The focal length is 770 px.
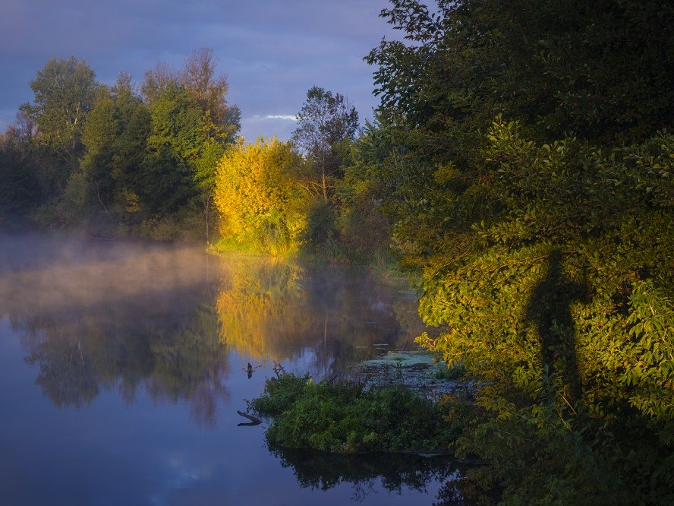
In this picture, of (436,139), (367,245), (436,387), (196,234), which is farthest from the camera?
(196,234)

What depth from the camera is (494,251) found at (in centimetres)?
776

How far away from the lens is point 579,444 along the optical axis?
6.31 metres

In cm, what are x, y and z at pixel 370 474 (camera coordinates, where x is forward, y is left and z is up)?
(1044, -45, -302)

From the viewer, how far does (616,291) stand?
6.92 m

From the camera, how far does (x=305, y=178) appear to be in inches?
1666

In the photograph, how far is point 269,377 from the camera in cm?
1561

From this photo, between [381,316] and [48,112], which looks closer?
[381,316]

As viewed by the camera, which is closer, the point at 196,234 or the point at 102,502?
the point at 102,502

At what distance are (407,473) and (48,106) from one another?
72.3 m

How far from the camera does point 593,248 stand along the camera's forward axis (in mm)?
6857

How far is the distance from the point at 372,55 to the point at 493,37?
1.57 meters

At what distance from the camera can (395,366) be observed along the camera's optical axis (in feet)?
50.3

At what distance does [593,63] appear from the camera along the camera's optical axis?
7.22 metres

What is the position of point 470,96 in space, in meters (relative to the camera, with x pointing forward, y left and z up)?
(8.78, -1.54, 1.80)

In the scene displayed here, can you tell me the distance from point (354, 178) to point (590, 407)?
29.7 meters

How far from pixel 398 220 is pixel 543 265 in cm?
228

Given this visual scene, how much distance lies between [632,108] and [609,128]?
0.46 meters

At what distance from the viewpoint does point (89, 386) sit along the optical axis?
16.3m

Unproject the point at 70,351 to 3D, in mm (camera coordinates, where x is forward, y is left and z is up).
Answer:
(19491, 6787, -2500)

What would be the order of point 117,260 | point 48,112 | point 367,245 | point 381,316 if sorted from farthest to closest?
point 48,112
point 117,260
point 367,245
point 381,316

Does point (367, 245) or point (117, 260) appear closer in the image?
point (367, 245)

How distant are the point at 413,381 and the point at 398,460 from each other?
11.1ft
